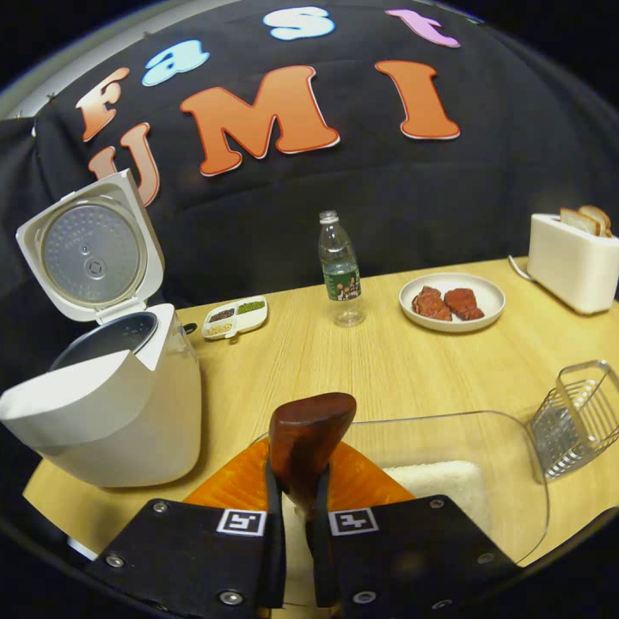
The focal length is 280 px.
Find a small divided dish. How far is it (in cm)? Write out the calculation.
Pixel: (237, 316)
Edges: (201, 329), (267, 307)
Size in pixels = √((267 - 201)² + (329 - 307)²) = 70 px
Actual size ≈ 16.2 cm
Distance from the camera = focal length · actual size / size in pixels = 280 · 16.2 / 70 = 64.8 cm
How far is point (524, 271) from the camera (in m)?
0.47
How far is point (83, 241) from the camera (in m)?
0.31
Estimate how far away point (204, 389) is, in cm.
41.6
